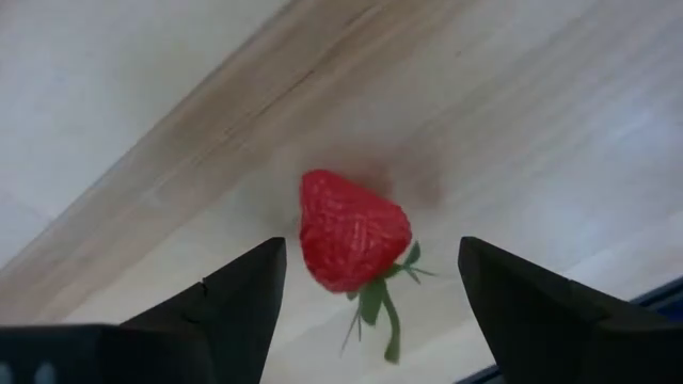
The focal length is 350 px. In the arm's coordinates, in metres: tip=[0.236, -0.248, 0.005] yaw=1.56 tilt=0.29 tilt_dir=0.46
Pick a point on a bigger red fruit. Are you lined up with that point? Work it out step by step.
Bigger red fruit: pixel (356, 235)
Where the gripper would land: (369, 231)
Gap right in the image ≈ -0.008 m
Gap up in the image ≈ 0.020 m
Image right, in the arm's axes = (cos(yaw), sin(yaw)) = (cos(1.56), sin(1.56)) = (0.011, 1.000)
Image up, in the arm's axes = (-sin(yaw), cos(yaw)) = (-1.000, 0.011)
Move = gap right × image right + gap up × image up = -0.008 × (0.011, 1.000) + 0.020 × (-1.000, 0.011) = (-0.020, -0.008) m
New position = tip + move = (0.236, -0.248) + (-0.020, -0.008) = (0.216, -0.256) m
Distance to move = √((-0.020)² + (-0.008)²) = 0.022 m
Lined up (within 0.02 m)? 0.022 ≥ 0.02, so no
